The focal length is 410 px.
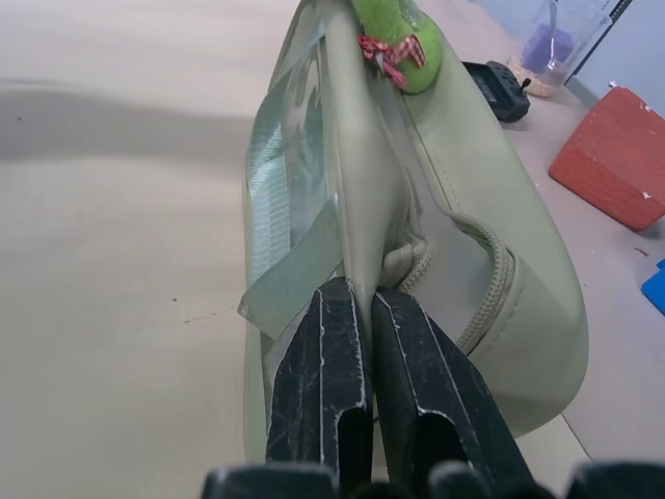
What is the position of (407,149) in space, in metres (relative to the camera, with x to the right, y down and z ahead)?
(0.028, -0.037, 0.149)

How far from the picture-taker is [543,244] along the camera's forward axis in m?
0.11

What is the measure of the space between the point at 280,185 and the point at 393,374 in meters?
0.16

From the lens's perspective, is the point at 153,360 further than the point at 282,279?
Yes

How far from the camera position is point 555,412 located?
11.5 cm

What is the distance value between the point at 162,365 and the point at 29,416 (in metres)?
0.06

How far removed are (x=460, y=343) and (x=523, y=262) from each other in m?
0.03

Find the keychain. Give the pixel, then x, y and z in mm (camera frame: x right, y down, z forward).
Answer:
(400, 31), at (28, -86, 160)

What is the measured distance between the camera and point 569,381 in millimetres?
110

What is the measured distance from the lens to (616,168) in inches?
16.87

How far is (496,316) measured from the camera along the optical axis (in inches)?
3.80

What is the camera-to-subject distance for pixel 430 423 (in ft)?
0.20

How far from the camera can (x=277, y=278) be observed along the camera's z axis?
0.453ft

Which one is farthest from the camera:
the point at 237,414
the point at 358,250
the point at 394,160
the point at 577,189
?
the point at 577,189

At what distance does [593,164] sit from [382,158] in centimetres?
40.8

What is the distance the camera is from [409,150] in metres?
0.15

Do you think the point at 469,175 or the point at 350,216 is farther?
the point at 469,175

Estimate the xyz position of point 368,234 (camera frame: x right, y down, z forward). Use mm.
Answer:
(10, -4, 102)
